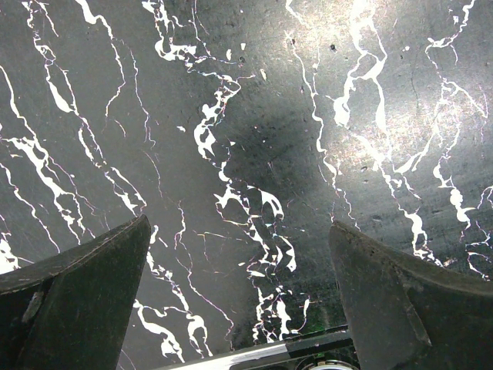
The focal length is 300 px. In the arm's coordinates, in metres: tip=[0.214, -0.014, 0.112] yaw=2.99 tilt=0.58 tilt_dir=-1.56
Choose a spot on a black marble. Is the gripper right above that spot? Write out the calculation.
Black marble: at (247, 123)
Going straight down, the gripper lands at: (252, 173)
Gap right in the image ~ -0.005 m
Gap up in the image ~ 0.040 m
Image right, in the arm's axes = (cos(yaw), sin(yaw)) = (cos(2.99), sin(2.99)) = (-0.989, 0.151)
Image up, in the arm's axes = (-sin(yaw), cos(yaw)) = (-0.151, -0.989)
Move = gap right * image right + gap up * image up = -0.005 * (-0.989, 0.151) + 0.040 * (-0.151, -0.989) = (-0.001, -0.040) m
New position = tip + move = (0.214, -0.014) + (-0.001, -0.040) = (0.213, -0.054) m
Length of the move = sqrt((-0.001)**2 + (-0.040)**2) = 0.040 m
Lined up (within 0.02 m)? 0.040 >= 0.02, so no
